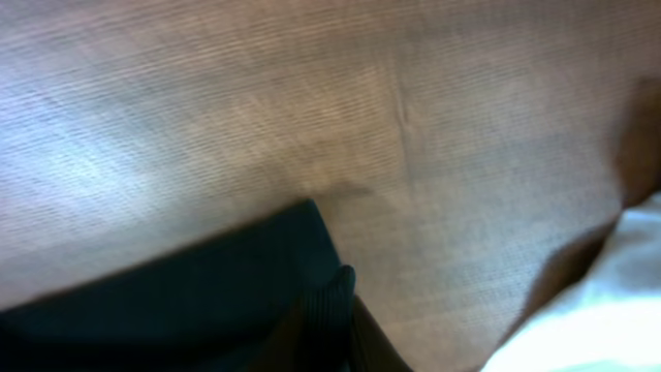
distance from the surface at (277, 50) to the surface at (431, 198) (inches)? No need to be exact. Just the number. 4
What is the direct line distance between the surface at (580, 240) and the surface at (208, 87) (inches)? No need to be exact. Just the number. 8
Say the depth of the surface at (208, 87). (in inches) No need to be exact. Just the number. 6
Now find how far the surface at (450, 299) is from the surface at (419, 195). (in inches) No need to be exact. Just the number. 2
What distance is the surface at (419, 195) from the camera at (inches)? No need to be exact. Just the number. 6
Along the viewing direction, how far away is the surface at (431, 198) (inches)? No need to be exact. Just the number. 6
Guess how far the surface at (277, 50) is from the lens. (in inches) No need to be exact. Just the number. 6
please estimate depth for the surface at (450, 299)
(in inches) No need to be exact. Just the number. 7
